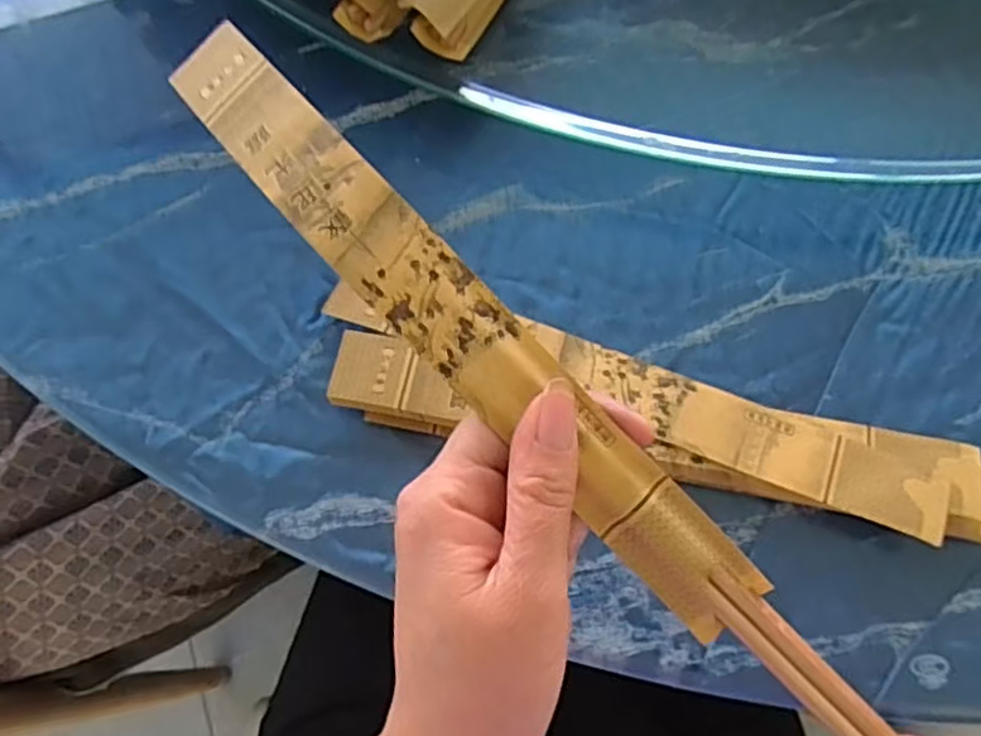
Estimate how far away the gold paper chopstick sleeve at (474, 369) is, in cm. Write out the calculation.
Edges: (192, 51), (714, 593)
Actual span ≈ 23.4 cm
Span in pixels = √((714 − 192)² + (593 − 51)²) = 752 px
Focal length ≈ 750 px
Distance = focal length × actual span / span in pixels = 750 × 23.4 / 752 = 23.3 cm
